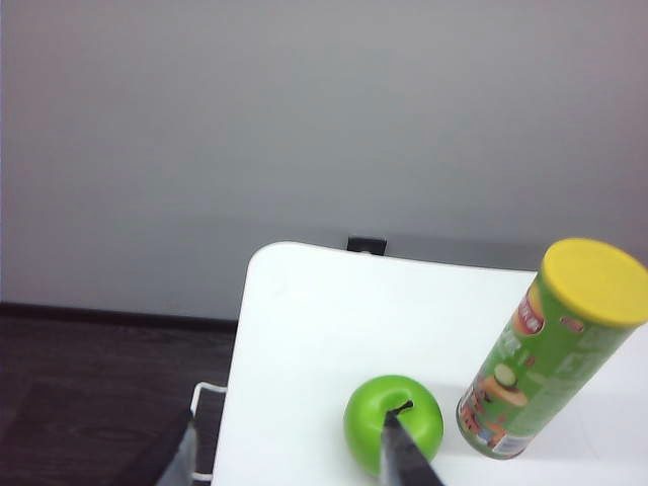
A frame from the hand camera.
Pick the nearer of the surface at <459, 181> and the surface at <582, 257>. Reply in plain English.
The nearer one is the surface at <582, 257>.

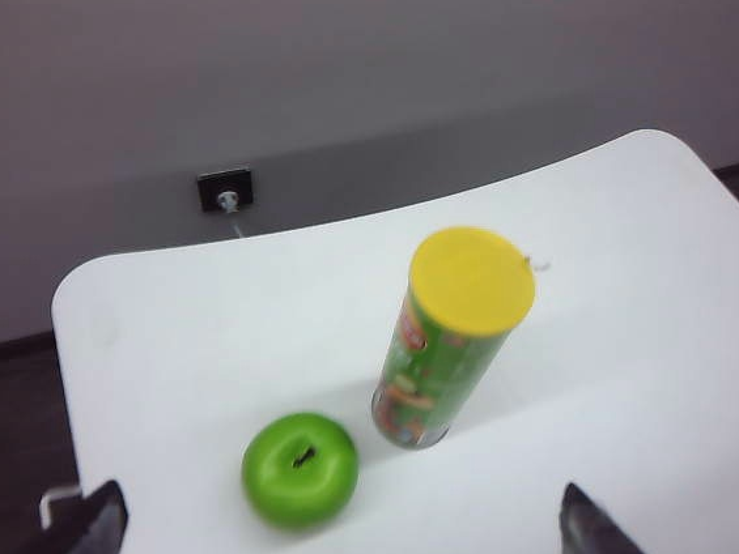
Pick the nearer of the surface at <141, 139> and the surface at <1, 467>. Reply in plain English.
The nearer one is the surface at <141, 139>.

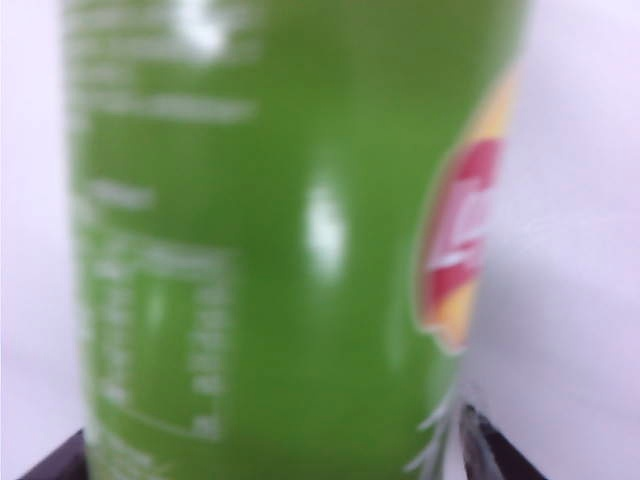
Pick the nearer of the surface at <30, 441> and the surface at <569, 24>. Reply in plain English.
The nearer one is the surface at <569, 24>.

